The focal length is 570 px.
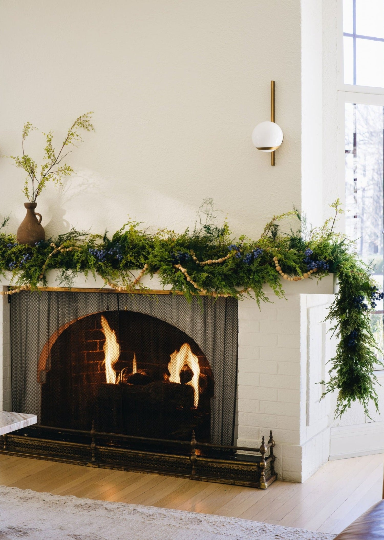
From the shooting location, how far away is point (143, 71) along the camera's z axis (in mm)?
3828

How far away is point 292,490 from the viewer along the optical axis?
11.1 ft

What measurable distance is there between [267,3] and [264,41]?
0.76 feet

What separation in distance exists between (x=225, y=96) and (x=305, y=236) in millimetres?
1029

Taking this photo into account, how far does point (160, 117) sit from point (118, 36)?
66 centimetres

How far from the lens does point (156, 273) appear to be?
367 centimetres

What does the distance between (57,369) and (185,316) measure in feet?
3.65

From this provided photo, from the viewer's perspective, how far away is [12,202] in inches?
167

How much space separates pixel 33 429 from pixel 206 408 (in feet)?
4.43

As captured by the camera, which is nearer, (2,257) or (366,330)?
(366,330)

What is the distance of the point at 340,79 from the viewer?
4.12 metres

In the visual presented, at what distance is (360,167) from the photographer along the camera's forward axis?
4.23m

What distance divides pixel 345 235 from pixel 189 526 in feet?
6.37

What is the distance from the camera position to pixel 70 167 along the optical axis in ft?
13.3

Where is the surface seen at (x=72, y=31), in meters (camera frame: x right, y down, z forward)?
(-0.85, -1.69, 4.04)

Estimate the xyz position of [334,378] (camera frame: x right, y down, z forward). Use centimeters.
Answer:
(82, 63, 328)

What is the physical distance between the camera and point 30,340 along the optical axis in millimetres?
4234

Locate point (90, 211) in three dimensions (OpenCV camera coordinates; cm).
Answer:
(-71, -41, 399)

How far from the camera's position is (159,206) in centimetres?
379

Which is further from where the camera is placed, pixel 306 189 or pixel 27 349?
pixel 27 349

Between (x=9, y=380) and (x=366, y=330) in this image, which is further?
(x=9, y=380)
